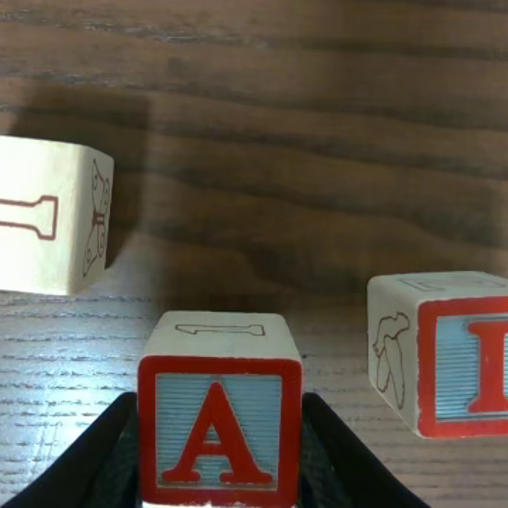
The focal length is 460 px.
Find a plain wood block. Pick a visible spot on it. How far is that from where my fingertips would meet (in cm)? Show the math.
Where the fingertips would meet: at (210, 416), depth: about 9.5 cm
Plain wood block: at (21, 189), depth: about 8.8 cm
Forward = object depth - fingertip depth = 8.8 - 9.5 = -0.7 cm
Right of the fingertips: about -3.6 cm
Down from the fingertips: about -4.6 cm
Straight-line distance = sqrt(forward^2 + right^2 + down^2) = sqrt((-0.7)^2 + (-3.6)^2 + (-4.6)^2) = 5.9 cm
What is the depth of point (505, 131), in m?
0.117
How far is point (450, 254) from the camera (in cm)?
12.0
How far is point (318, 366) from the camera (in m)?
0.123
